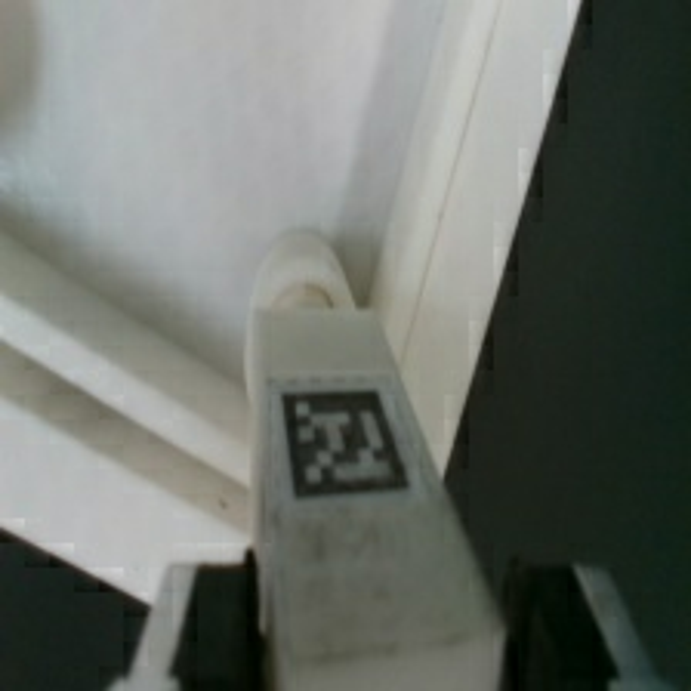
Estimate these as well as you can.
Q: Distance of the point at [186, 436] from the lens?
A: About 132 mm
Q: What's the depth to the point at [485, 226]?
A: About 136 mm
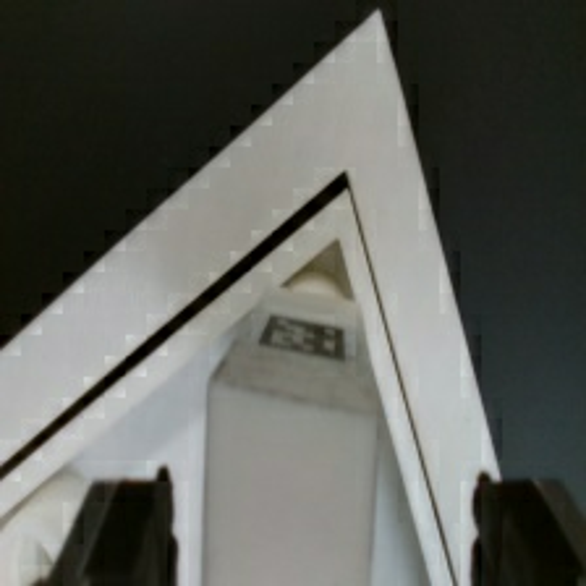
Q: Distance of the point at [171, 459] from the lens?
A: About 163 mm
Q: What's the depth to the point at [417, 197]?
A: About 125 mm
